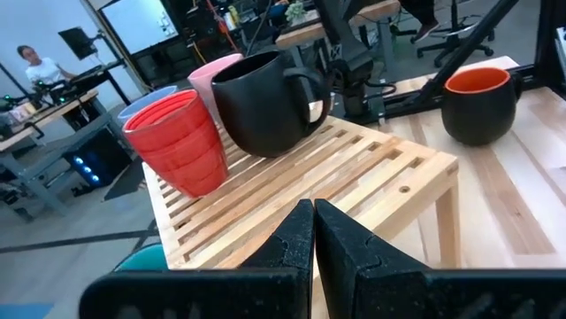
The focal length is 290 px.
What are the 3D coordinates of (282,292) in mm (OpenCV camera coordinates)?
(0, 16, 36)

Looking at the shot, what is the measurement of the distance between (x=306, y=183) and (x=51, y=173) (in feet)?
12.181

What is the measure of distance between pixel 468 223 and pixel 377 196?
0.675 ft

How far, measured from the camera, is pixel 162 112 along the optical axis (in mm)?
334

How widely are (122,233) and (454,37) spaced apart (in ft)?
10.463

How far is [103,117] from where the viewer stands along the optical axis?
315.5cm

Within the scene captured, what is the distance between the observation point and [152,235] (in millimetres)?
1896

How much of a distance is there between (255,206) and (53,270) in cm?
235.8

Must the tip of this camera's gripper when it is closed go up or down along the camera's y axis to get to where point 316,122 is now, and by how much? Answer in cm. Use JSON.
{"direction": "up", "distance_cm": 6.6}

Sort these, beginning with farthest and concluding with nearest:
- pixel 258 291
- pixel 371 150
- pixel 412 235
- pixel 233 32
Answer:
pixel 233 32 > pixel 412 235 > pixel 371 150 > pixel 258 291

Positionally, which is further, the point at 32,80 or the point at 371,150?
the point at 32,80

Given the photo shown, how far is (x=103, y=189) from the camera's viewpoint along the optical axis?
2863 mm

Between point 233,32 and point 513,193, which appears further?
point 233,32

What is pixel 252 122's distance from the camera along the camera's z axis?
1.026ft

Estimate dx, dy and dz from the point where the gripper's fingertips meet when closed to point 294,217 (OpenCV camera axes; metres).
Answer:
(-0.008, -0.002, -0.022)

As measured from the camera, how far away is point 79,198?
2854 mm

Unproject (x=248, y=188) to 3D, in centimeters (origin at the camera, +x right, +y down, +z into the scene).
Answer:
(-4.1, 2.9, 31.3)

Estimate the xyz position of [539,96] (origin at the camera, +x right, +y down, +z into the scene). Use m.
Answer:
(0.469, -0.121, 0.524)

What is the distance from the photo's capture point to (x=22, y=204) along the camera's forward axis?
304.5 centimetres

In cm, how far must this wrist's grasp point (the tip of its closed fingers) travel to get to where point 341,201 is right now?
14.5

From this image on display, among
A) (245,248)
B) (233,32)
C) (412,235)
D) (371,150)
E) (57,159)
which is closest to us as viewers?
(245,248)

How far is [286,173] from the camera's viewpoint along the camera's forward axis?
1.025ft

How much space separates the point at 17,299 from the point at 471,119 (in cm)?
255.9

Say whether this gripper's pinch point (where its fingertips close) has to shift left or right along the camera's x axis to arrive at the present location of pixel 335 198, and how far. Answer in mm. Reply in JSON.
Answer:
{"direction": "right", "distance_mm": 35}

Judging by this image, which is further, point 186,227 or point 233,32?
point 233,32

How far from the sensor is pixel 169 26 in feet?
12.562

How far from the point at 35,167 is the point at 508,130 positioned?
347.9 centimetres
